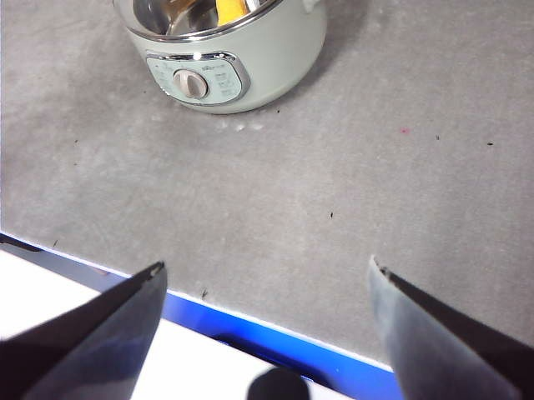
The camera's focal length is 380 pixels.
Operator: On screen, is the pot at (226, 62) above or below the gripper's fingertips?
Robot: above
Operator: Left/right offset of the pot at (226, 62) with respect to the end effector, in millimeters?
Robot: 49 millimeters left
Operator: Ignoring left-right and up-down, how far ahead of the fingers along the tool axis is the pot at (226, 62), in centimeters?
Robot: 30.6 centimeters
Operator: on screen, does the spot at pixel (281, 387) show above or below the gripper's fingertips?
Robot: below
